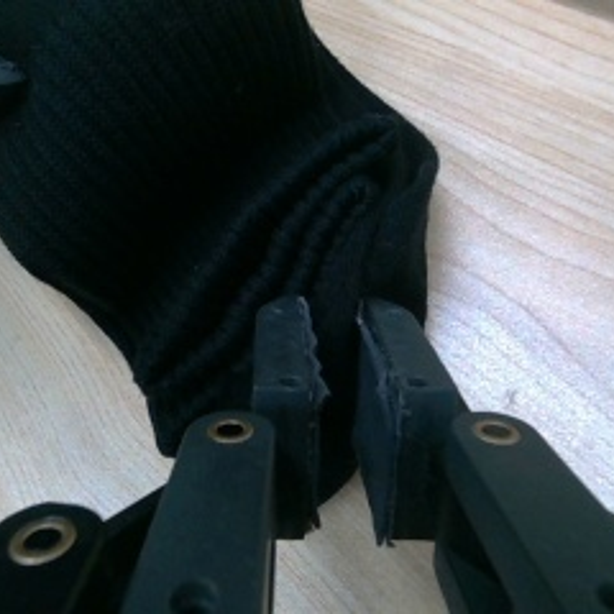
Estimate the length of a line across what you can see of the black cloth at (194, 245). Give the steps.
True size: about 7.8 cm
Edges: (8, 245), (423, 245)
Size in pixels = 423 - 8 = 415 px
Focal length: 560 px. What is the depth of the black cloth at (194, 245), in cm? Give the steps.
Distance = focal length * true size / size in pixels = 560 * 7.8 / 415 = 10.5 cm
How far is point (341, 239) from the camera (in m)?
0.101
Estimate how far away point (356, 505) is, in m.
0.118
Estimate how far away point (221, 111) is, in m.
0.104
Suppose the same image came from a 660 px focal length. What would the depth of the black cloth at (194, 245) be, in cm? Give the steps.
Distance = focal length * true size / size in pixels = 660 * 7.8 / 415 = 12.4 cm
